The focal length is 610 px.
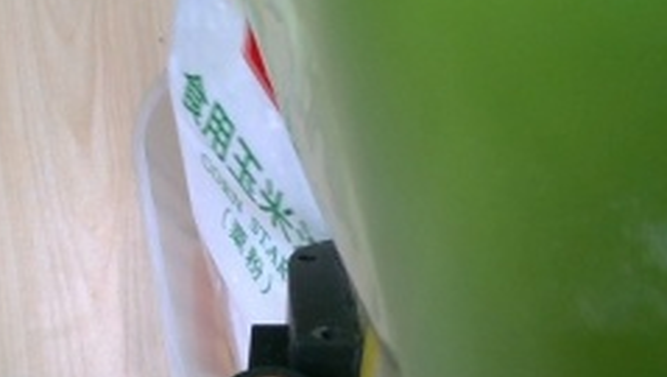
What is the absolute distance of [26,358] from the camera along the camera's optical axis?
0.227 m

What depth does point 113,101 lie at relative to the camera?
0.272 meters

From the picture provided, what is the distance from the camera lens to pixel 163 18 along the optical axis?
288 millimetres

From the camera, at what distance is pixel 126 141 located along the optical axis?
0.866ft

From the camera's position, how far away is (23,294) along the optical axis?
9.34 inches

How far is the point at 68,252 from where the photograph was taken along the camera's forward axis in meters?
0.244

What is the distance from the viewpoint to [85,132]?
266 millimetres

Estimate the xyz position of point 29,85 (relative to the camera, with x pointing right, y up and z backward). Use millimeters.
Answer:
(-142, 48, -277)

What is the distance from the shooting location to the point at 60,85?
276 mm

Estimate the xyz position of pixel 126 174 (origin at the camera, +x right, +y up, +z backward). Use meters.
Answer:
(-0.089, 0.006, -0.257)
